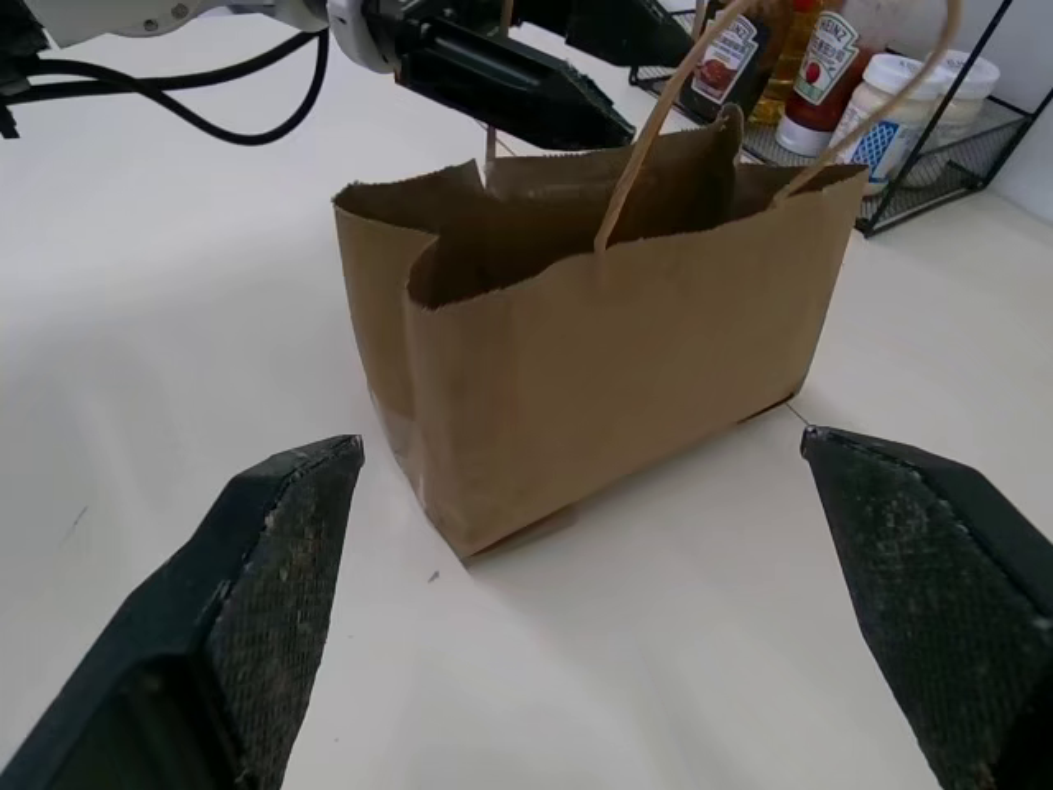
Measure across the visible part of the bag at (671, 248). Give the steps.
True size ≈ 23.5 cm
Endpoints: (371, 389), (848, 166)
Apparent size = √((848 - 371)² + (389 - 166)²) = 527 px
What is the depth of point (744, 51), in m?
0.571
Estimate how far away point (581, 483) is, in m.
0.294
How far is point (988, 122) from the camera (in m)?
0.575
